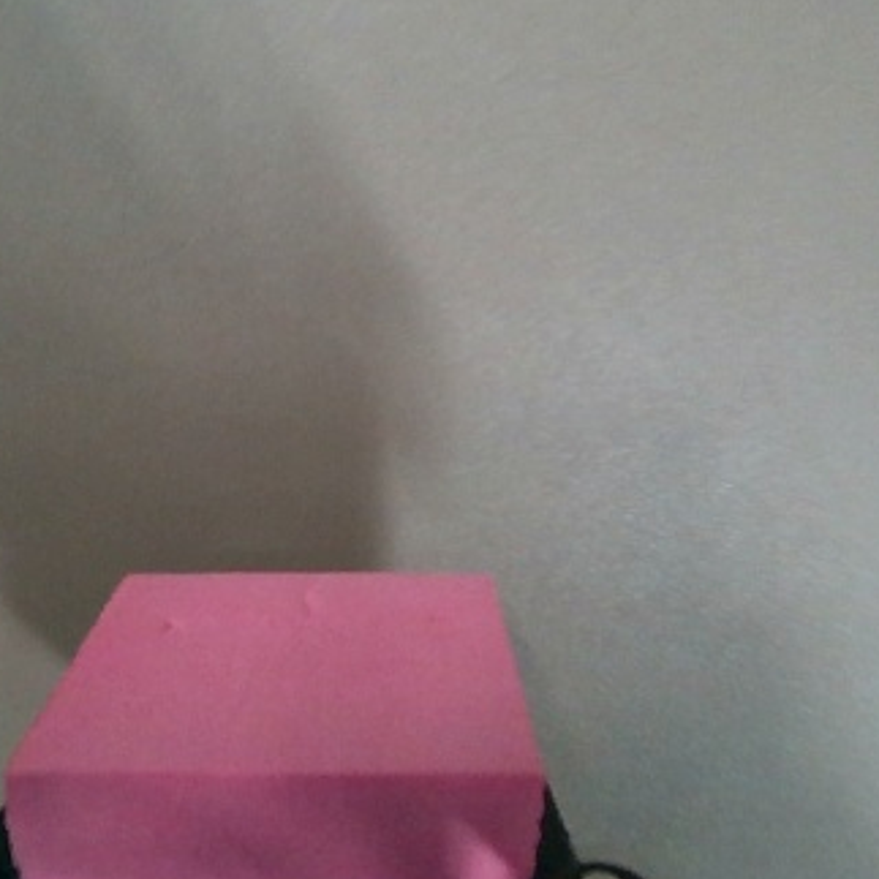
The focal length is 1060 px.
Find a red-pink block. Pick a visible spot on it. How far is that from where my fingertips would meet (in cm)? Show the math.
Where the fingertips would meet: pixel (293, 818), depth: about 16.4 cm
Red-pink block: pixel (276, 782), depth: about 11.4 cm
Ahead = object depth - fingertip depth = 11.4 - 16.4 = -5.0 cm
Right of the fingertips: about 0.1 cm
Down from the fingertips: about -2.3 cm
Distance = sqrt(ahead^2 + right^2 + down^2) = sqrt((-5.0)^2 + 0.1^2 + (-2.3)^2) = 5.5 cm
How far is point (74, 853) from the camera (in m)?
0.117
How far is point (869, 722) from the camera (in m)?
0.226
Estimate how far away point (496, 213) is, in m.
0.195
